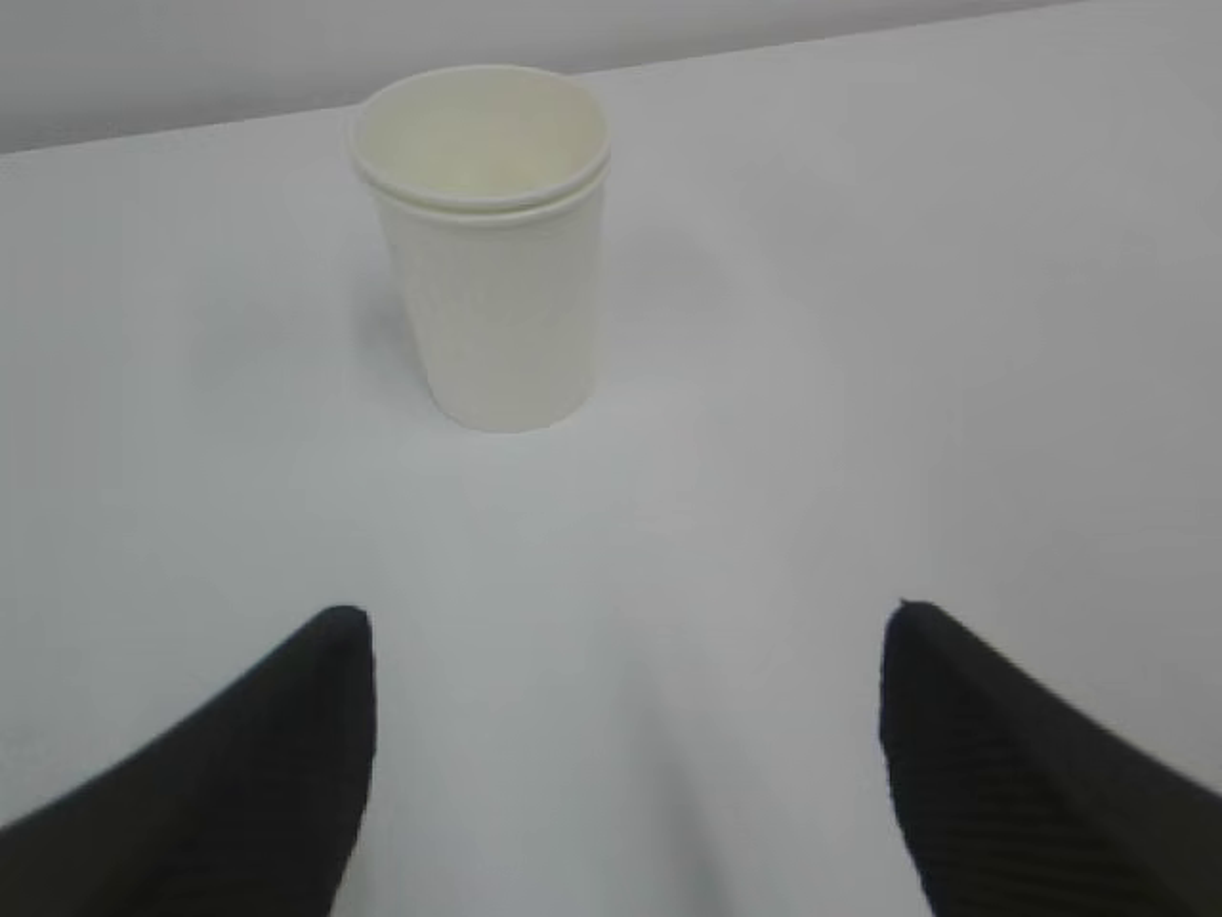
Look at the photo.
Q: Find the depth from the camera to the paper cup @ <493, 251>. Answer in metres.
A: Roughly 0.233 m.
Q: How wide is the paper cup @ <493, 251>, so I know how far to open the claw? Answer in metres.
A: Roughly 0.058 m.
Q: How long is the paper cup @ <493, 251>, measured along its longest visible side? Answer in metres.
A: Roughly 0.104 m.
